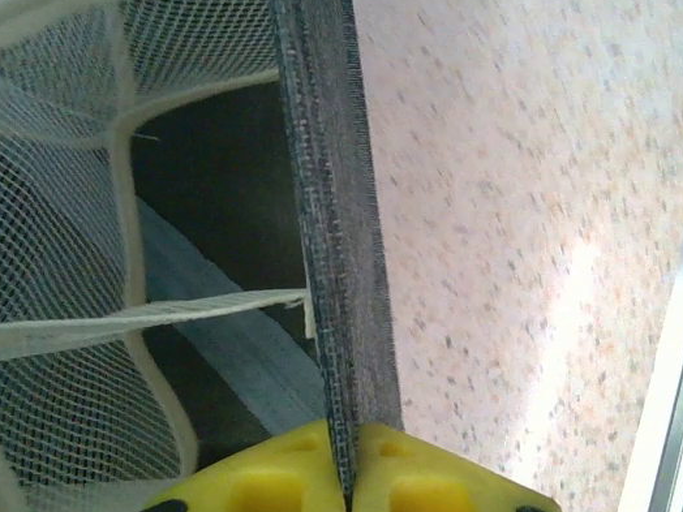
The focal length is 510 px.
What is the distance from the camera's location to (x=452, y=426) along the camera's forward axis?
0.233 m

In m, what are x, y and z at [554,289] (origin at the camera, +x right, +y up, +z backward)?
(0.103, -0.016, -0.244)

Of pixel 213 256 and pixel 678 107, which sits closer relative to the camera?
pixel 213 256

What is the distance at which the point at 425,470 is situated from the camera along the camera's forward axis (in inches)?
2.77

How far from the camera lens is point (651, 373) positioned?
9.38 inches

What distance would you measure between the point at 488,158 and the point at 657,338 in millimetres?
119

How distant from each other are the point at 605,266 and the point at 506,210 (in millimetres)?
55

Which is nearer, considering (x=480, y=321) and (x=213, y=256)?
(x=213, y=256)

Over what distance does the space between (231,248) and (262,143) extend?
44mm

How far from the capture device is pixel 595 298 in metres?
0.244

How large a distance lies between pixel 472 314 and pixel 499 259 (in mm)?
30

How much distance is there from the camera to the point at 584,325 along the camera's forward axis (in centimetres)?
24.2

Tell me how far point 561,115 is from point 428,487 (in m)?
0.238

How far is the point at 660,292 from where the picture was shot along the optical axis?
24.5cm

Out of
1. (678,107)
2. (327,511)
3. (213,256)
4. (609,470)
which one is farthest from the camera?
(678,107)

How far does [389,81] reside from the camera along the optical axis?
26.0cm

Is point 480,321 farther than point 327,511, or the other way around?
point 480,321

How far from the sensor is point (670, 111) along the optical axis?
10.26 inches

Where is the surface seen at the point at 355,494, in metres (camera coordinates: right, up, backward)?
(0.002, -0.031, -0.065)

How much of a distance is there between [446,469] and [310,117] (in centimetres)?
5.3

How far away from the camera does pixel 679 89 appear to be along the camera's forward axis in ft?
0.862

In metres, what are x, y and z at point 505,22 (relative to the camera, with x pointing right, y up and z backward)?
(0.086, 0.123, -0.267)

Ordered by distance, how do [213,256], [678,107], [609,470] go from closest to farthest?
[213,256] → [609,470] → [678,107]
